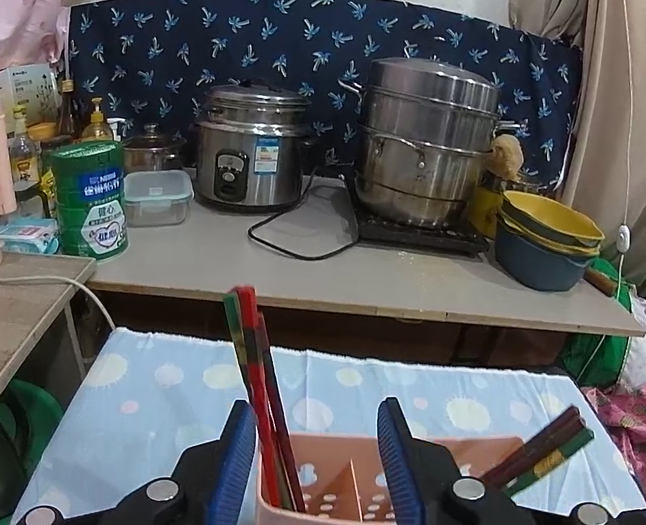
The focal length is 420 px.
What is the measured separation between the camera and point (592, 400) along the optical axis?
0.817m

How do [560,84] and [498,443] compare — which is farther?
[560,84]

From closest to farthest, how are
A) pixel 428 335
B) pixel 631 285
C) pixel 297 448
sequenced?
pixel 297 448 → pixel 428 335 → pixel 631 285

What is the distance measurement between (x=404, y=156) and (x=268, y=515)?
0.682m

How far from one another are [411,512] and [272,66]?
1.100 m

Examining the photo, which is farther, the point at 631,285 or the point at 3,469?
the point at 631,285

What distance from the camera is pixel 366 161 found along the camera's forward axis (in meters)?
0.830

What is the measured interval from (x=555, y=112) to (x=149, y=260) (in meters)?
1.062

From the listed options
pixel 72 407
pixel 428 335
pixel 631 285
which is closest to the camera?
pixel 72 407

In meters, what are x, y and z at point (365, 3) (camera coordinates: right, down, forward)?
(0.109, -0.667, 0.933)

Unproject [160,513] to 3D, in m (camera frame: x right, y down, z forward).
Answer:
(-0.031, 0.047, 0.065)

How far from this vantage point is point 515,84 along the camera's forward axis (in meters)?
1.011

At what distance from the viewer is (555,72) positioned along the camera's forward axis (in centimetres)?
97.2

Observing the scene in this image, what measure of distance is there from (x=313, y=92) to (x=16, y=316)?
2.876ft

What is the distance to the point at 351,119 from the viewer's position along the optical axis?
1093 millimetres

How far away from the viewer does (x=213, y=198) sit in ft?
2.836

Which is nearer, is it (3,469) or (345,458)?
(345,458)

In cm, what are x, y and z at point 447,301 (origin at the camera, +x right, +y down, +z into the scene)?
(20.7, 6.3, 67.9)

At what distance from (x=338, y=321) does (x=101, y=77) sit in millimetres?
949

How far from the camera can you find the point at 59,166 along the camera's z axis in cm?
56.0

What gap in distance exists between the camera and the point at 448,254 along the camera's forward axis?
85.3cm

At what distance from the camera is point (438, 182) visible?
78.1cm

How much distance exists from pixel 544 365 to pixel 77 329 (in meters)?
0.990
